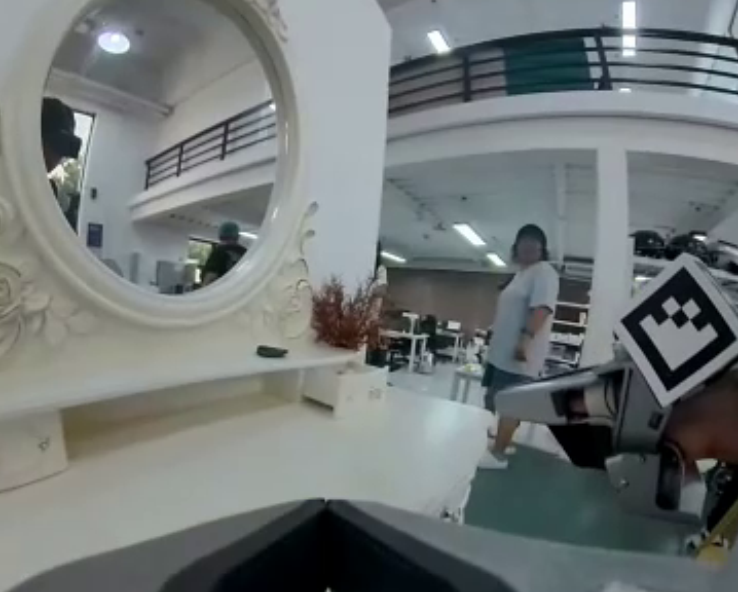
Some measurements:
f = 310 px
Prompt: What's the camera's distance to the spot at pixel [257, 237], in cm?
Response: Approximately 58.7 centimeters.

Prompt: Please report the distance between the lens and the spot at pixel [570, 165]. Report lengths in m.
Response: Approximately 2.557 meters.

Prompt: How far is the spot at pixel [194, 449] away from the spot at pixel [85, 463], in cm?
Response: Approximately 12.9 centimeters.

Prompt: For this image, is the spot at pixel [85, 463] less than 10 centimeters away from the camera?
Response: No.

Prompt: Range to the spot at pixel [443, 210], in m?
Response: Approximately 4.391 meters.

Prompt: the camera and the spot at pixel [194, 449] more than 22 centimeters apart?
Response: Yes.

